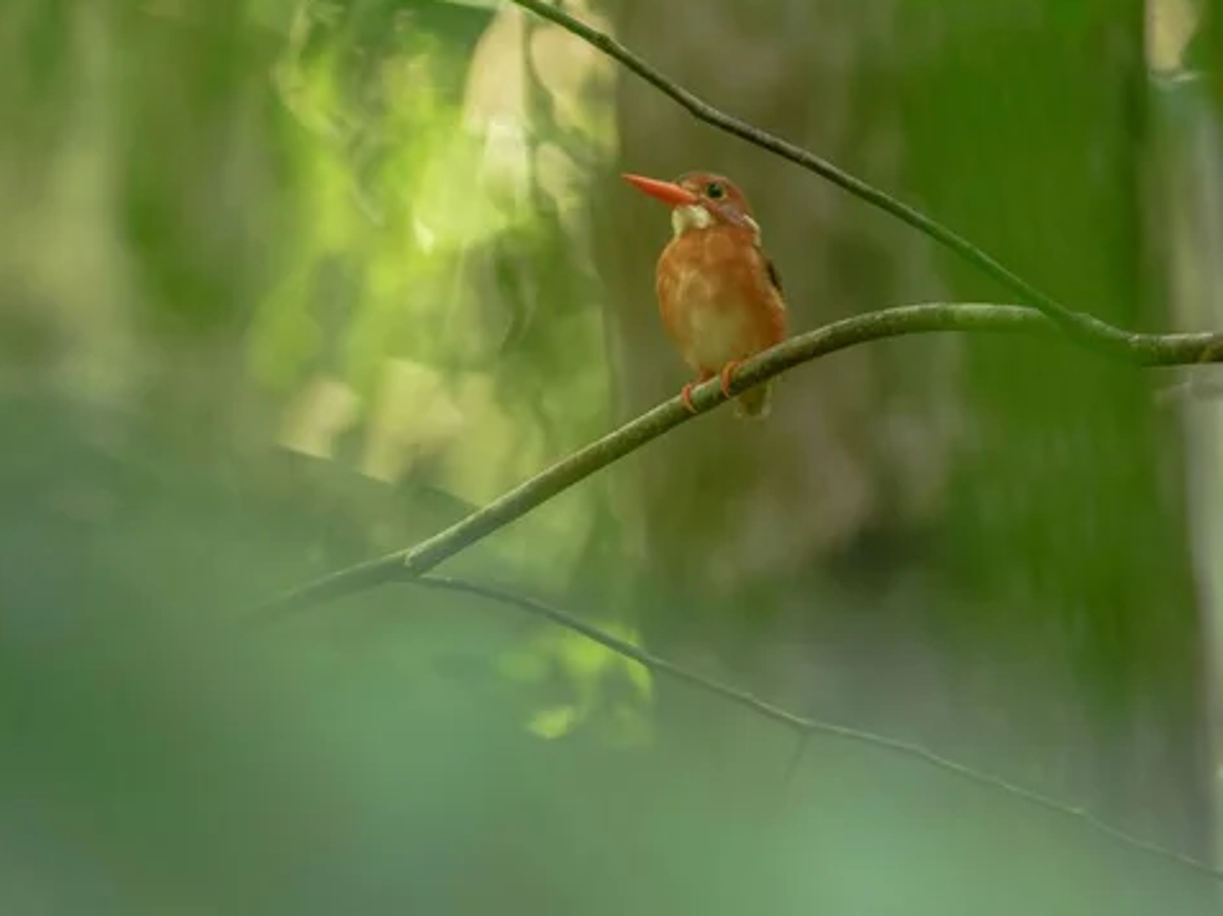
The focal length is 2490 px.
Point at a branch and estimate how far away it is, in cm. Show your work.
Location: (708, 396)
Opposite edges: (255, 611), (1216, 334)
Size in the image = √((1216 - 255)² + (611 - 334)²) = 1000 px
True size ≈ 40.6 cm
Depth = focal length × true size / size in the image = 2490 × 40.6 / 1000 = 101.1 cm
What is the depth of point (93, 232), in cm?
94.0
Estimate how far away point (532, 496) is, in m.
1.01
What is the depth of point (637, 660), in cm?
99.0
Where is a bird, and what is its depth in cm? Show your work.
Location: (716, 286)
Opposite edges: (690, 173), (744, 416)
Size in the image = √((744 - 690)² + (416 - 173)²) = 249 px
True size ≈ 10.8 cm
Depth = focal length × true size / size in the image = 2490 × 10.8 / 249 = 108.0 cm
